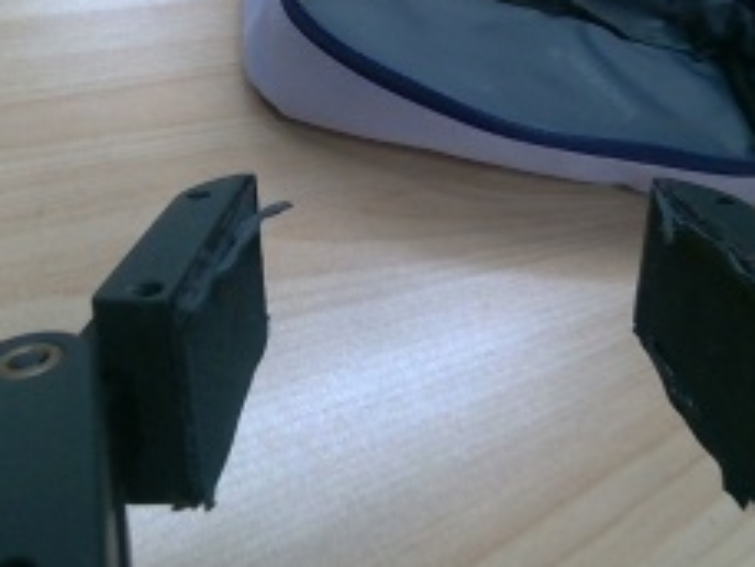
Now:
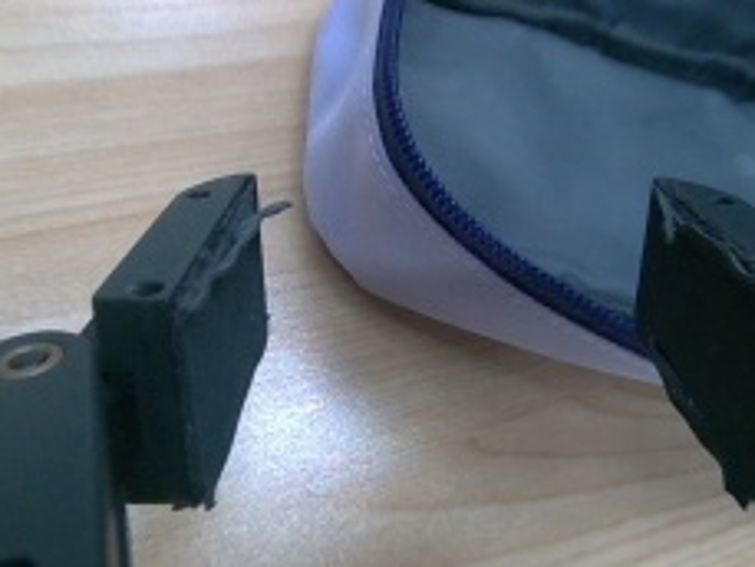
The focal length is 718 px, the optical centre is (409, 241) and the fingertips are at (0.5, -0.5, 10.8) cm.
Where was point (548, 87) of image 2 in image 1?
[412, 9]
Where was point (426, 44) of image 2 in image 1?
out of view
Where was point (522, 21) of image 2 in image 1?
out of view
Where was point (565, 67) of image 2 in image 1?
out of view
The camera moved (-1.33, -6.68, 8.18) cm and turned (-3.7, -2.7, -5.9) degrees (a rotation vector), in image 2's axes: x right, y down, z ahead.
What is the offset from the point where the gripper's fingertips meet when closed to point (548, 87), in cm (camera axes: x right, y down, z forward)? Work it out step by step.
Match in image 1: (412, 9)
Lens distortion: small
Without the rotation = (412, 9) rotated by (3.7, 2.7, 5.9) degrees = (473, -40)
Shift in y = -40 - 87 = -127 px
Pixels from centre = -40 - 241 = -281 px
Depth = (focal length × move down - pixels from centre × move ahead) / shift = (718 × (-6.68) - (-281) × 8.18) / (-127) = (-4796.24 - (-2298.58)) / (-127) = -2497.66 / (-127) = 19.7 cm
Right of the camera = (x - centre x) × depth / focal length = (548 - 409) × 19.7 / 718 = 3.8 cm
Down from the camera = (y - centre y) × depth / focal length = (87 - 241) × 19.7 / 718 = -4.2 cm
From the fingertips = (right, down, depth) - fingertips = (3.8, -4.2, 19.7) - (0.5, -0.5, 10.8) = (3.3, -3.7, 8.9) cm
If I closed now, would that point be between the fingertips? no
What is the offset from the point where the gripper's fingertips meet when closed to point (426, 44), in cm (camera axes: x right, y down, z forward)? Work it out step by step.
Match in image 1: out of view, so can't triangulate
Depth by eye ≈ 18.0 cm
Right of the camera = (x - centre x) × depth / focal length = (426 - 409) × 18.0 / 718 = 0.4 cm
Down from the camera = (y - centre y) × depth / focal length = (44 - 241) × 18.0 / 718 = -4.9 cm
From the fingertips = (right, down, depth) - fingertips = (0.4, -4.9, 18.0) - (0.5, -0.5, 10.8) = (-0.1, -4.4, 7.2) cm
If I closed now, would that point be between the fingertips? no
